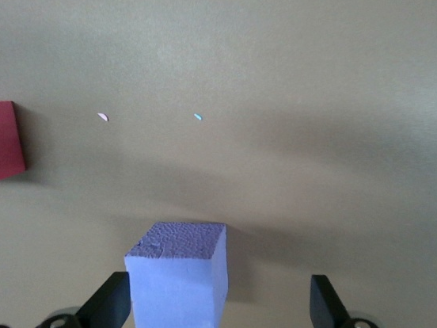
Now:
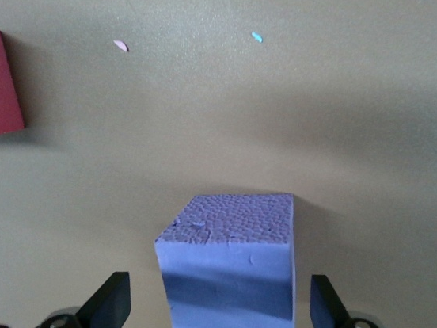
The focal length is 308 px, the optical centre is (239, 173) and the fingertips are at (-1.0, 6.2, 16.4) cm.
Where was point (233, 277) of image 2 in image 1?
[177, 281]
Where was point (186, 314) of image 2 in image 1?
[144, 307]
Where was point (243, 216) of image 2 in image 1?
[187, 239]
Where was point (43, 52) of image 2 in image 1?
[44, 117]
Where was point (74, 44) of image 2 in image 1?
[68, 113]
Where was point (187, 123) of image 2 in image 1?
[149, 171]
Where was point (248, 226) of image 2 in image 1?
[188, 246]
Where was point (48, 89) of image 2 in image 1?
[46, 144]
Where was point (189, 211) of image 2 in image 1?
[150, 235]
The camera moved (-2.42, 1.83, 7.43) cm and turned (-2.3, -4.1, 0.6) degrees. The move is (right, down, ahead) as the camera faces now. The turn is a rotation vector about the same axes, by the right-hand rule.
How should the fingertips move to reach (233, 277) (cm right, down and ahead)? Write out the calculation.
Match in image 1: (177, 281)
Lens distortion: small
Corrected for the turn = (177, 281) rotated by (2.3, 4.1, -0.6) degrees = (201, 267)
Shift in x = 201 - 233 = -32 px
Pixels from centre = 201 - 239 = -38 px
Depth = (focal length · move right - pixels from centre · move ahead) / shift = (308 · (-2.42) - (-38) · 7.43) / (-32) = (-745.36 - (-282.34)) / (-32) = -463.02 / (-32) = 14.5 cm
Right of the camera = (x - centre x) · depth / focal length = (233 - 239) · 14.5 / 308 = -0.3 cm
Down from the camera = (y - centre y) · depth / focal length = (277 - 173) · 14.5 / 308 = 4.9 cm
Offset = (right, down, depth) - fingertips = (-0.3, 4.9, 14.5) - (-1.0, 6.2, 16.4) = (0.7, -1.3, -1.9) cm
Between the fingers? maybe
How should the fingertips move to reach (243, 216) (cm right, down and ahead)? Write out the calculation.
Match in image 1: (187, 239)
Lens distortion: small
Corrected for the turn = (187, 239) rotated by (2.3, 4.1, -0.6) degrees = (210, 226)
Shift in x = 210 - 243 = -33 px
Pixels from centre = 210 - 239 = -29 px
Depth = (focal length · move right - pixels from centre · move ahead) / shift = (308 · (-2.42) - (-29) · 7.43) / (-33) = (-745.36 - (-215.47)) / (-33) = -529.89 / (-33) = 16.1 cm
Right of the camera = (x - centre x) · depth / focal length = (243 - 239) · 16.1 / 308 = 0.2 cm
Down from the camera = (y - centre y) · depth / focal length = (216 - 173) · 16.1 / 308 = 2.2 cm
Offset = (right, down, depth) - fingertips = (0.2, 2.2, 16.1) - (-1.0, 6.2, 16.4) = (1.2, -4.0, -0.3) cm
Between the fingers? no
